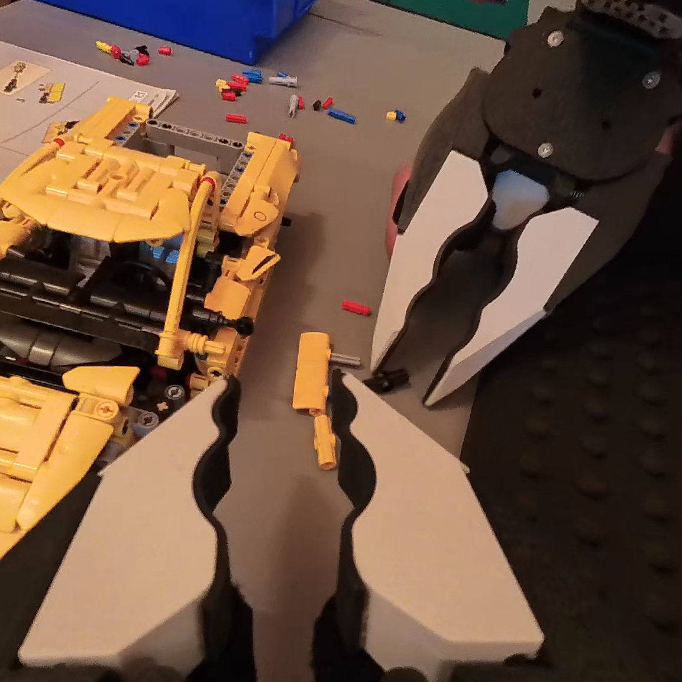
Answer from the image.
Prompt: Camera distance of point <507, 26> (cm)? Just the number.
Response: 72.1

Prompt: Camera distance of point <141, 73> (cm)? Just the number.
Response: 41.9

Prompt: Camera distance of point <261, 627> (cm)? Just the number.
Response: 14.8

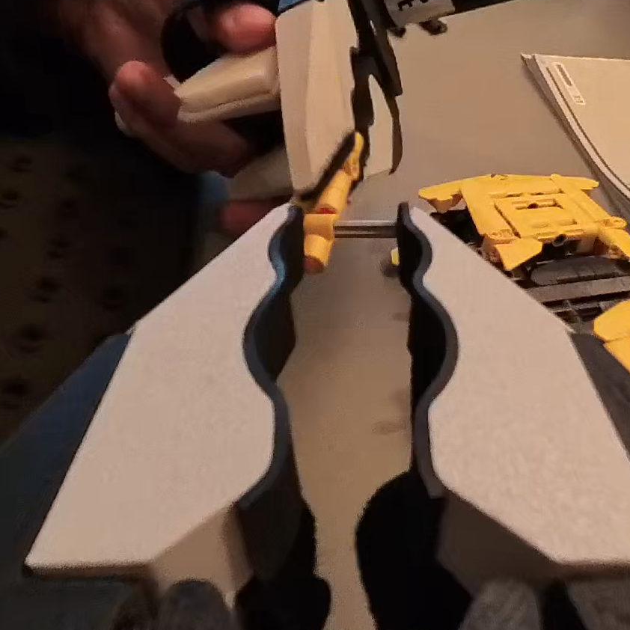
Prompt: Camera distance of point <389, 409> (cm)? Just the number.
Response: 24.2

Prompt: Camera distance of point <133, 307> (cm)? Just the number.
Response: 23.4

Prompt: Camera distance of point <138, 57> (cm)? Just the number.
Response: 26.0

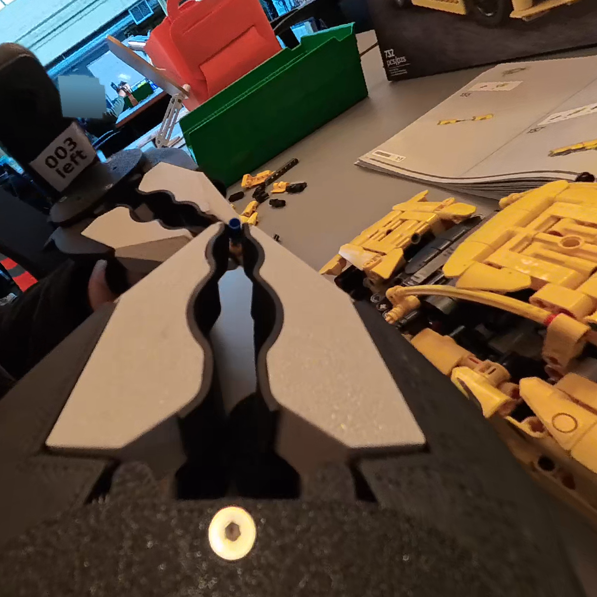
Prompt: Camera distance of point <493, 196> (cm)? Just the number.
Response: 29.7

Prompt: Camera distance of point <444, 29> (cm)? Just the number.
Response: 47.3

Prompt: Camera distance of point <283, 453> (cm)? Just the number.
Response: 7.6

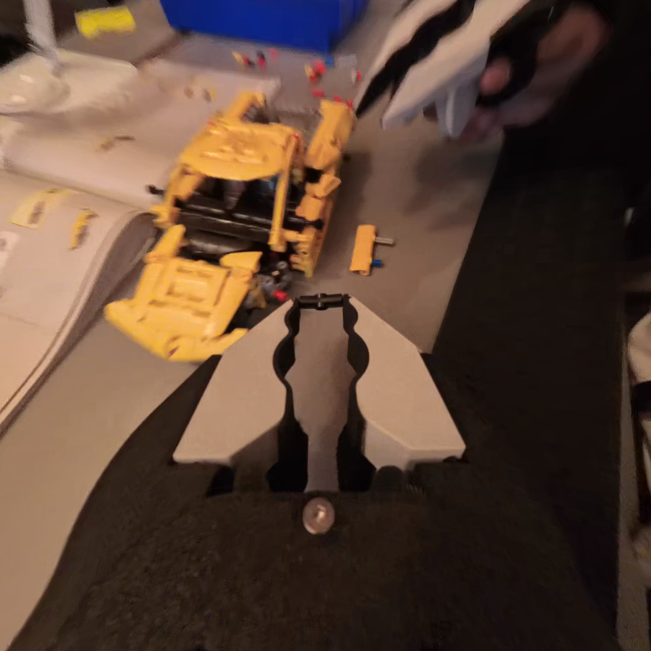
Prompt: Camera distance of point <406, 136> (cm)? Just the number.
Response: 30.1

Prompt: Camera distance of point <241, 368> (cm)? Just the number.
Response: 8.8

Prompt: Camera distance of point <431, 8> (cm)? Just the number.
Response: 17.1

